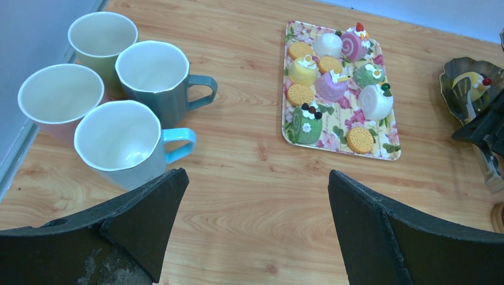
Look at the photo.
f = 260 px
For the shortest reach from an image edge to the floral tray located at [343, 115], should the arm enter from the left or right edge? right
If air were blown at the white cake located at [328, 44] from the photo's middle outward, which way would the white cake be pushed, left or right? right
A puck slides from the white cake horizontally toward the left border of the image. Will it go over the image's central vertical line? yes
